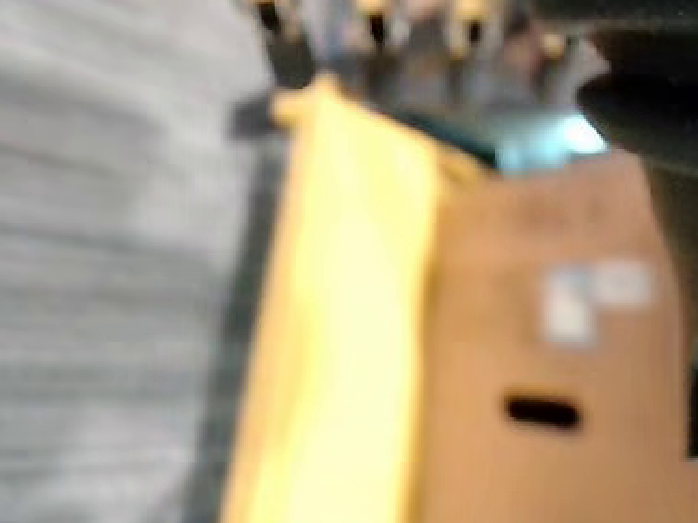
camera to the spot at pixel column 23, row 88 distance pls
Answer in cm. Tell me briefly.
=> Depth: 54.2 cm.
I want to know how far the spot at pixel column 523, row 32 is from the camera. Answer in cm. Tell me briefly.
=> It's roughly 12.8 cm from the lens.
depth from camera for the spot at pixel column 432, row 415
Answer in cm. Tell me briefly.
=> It's roughly 54.5 cm from the lens.
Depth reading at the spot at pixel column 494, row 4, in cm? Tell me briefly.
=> Its depth is about 12.2 cm.
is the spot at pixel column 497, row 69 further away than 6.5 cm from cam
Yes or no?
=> Yes.
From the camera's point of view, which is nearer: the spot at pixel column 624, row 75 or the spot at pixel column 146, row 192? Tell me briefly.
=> That's the spot at pixel column 624, row 75.
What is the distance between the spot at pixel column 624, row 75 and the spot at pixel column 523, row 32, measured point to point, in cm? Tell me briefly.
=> My estimate is 7.4 cm.
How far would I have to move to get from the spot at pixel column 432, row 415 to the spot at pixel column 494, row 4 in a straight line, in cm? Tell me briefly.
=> It comes to 47.2 cm.
